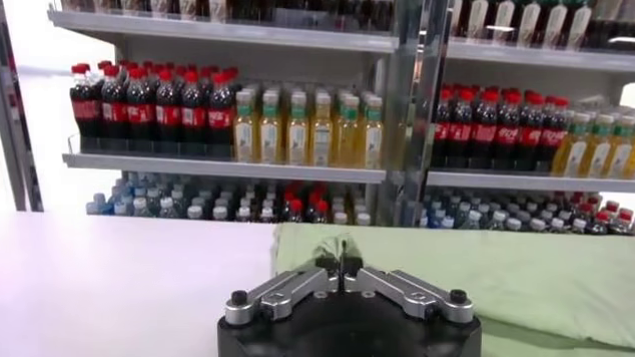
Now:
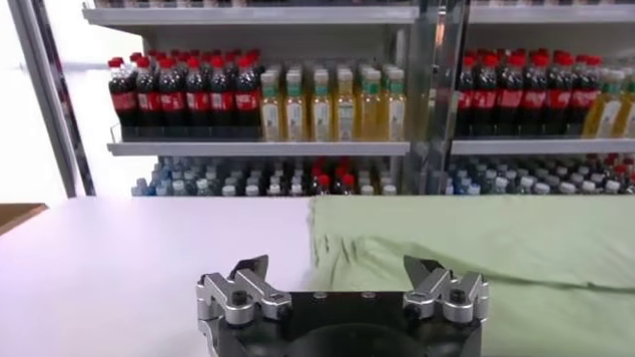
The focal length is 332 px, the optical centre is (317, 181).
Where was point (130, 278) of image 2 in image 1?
[44, 316]
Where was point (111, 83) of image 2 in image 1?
[73, 90]
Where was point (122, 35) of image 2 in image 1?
[91, 41]
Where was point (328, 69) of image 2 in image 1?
[306, 92]
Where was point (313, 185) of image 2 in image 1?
[285, 209]
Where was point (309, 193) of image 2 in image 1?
[281, 217]
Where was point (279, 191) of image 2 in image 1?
[249, 214]
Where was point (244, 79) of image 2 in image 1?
[219, 96]
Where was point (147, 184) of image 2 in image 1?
[106, 199]
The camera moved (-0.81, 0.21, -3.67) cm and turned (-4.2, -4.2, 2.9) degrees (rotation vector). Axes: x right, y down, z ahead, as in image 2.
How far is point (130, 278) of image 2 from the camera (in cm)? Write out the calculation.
Match in image 1: (44, 316)
Lens distortion: small
Without the rotation = (44, 316) rotated by (4.2, 4.2, -2.9) degrees = (95, 294)
Disparity in x = 95 - 130 = -35 px
Pixels from centre = 95 - 317 = -222 px
Depth = (focal length * move right - pixels from centre * move ahead) / disparity = (332 * (-0.81) - (-222) * (-3.67)) / (-35) = (-268.92 - 814.74) / (-35) = -1083.66 / (-35) = 31.0 cm
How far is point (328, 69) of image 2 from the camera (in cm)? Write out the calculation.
Match in image 1: (306, 92)
Lens distortion: small
Without the rotation = (306, 92) rotated by (4.2, 4.2, -2.9) degrees = (325, 65)
Disparity in y = 65 - 69 = -4 px, too small to triangulate
Depth ≈ 101.7 cm
